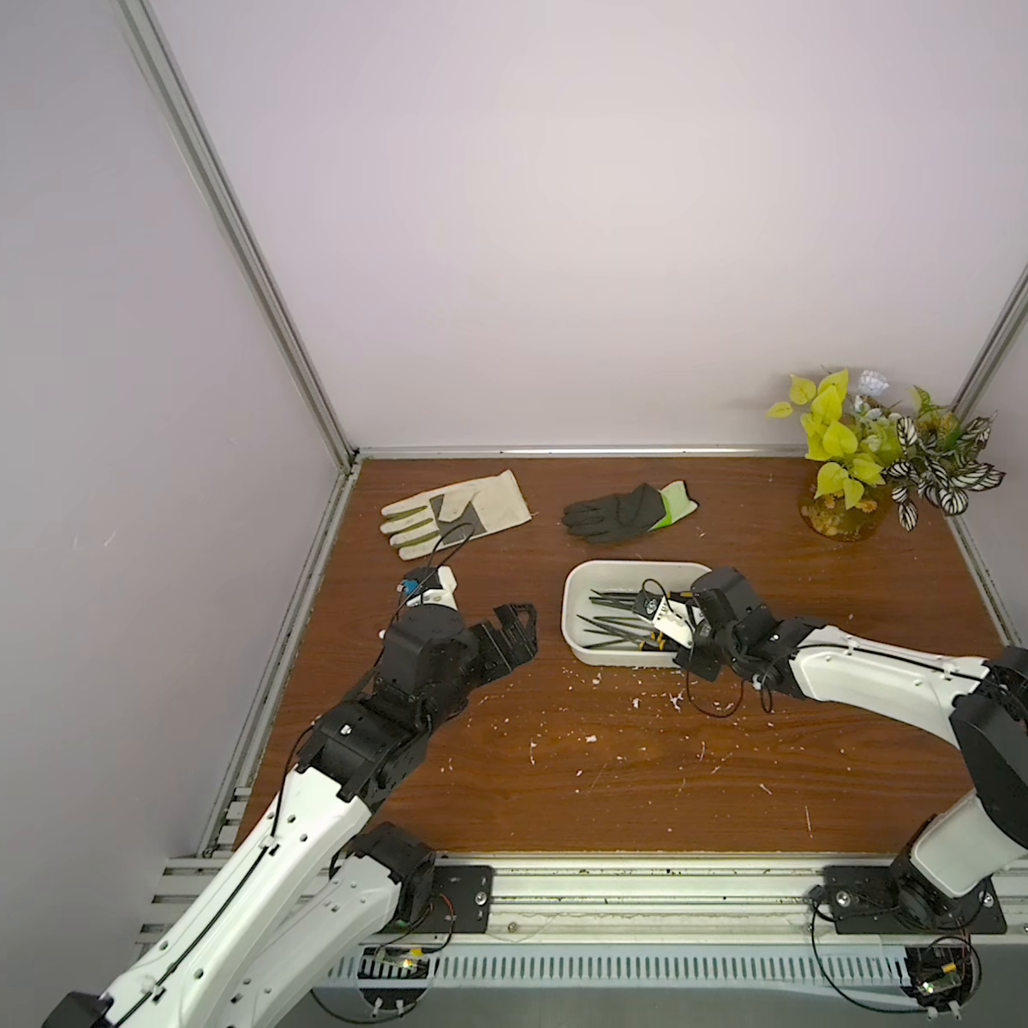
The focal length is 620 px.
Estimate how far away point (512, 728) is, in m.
0.894
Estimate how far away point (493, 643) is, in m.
0.662
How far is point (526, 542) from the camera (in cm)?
111.2
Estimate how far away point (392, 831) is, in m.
0.691
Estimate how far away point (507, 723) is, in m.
0.898
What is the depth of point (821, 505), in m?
1.078
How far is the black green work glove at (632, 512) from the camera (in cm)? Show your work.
Physical span ≈ 24.4 cm
Edges: (569, 527), (694, 496)
Span in pixels = √((694 - 569)² + (527 - 496)²) = 129 px
Depth = focal length · physical span / span in pixels = 620 · 24.4 / 129 = 117.3 cm
